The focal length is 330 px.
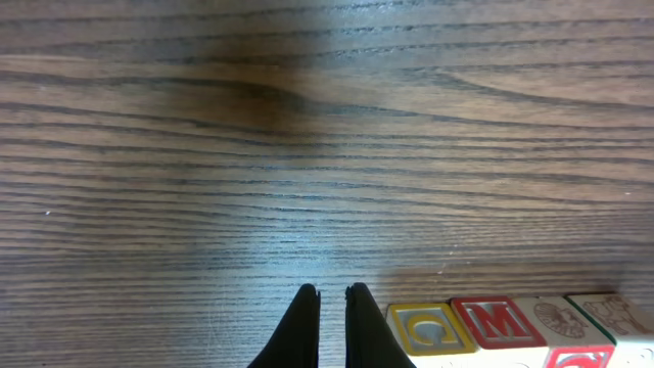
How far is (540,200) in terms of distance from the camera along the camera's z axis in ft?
0.466

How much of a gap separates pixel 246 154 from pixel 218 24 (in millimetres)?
44

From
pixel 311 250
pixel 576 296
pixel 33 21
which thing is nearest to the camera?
pixel 33 21

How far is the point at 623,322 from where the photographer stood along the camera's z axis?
5.81 inches

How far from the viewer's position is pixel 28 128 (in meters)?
0.111

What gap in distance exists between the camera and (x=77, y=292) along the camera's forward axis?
0.137 metres

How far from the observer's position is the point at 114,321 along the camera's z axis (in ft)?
0.473

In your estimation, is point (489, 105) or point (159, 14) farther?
point (489, 105)

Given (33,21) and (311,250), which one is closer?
(33,21)

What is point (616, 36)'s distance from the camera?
11.8 centimetres

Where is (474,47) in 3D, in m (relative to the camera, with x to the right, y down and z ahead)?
(0.051, -0.048, 0.115)

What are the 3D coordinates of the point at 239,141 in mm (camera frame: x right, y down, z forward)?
(-32, -16, 120)

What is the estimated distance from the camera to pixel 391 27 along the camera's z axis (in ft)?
0.361

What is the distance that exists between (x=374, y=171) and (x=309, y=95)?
0.038 meters

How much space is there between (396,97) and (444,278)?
87mm

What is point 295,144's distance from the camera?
122mm

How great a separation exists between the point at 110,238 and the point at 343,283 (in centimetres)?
9.7

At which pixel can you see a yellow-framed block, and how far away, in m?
[429,327], 0.144 m
